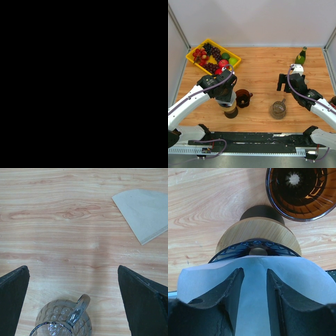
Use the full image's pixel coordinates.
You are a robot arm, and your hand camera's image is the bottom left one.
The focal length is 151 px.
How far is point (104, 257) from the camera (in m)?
0.309
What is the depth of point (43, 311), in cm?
28.1
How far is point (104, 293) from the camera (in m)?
0.300
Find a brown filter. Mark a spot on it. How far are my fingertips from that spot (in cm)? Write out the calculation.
Where the fingertips would meet: at (67, 269), depth ≈ 14.9 cm
Brown filter: at (150, 213), depth ≈ 30.3 cm
Forward = object depth − fingertip depth = 30.3 − 14.9 = 15.4 cm
Right of the fingertips ≈ 16.3 cm
Down from the fingertips ≈ -9.4 cm
Straight-line distance = √(forward² + right² + down²) = √(15.4² + 16.3² + (-9.4)²) = 24.3 cm
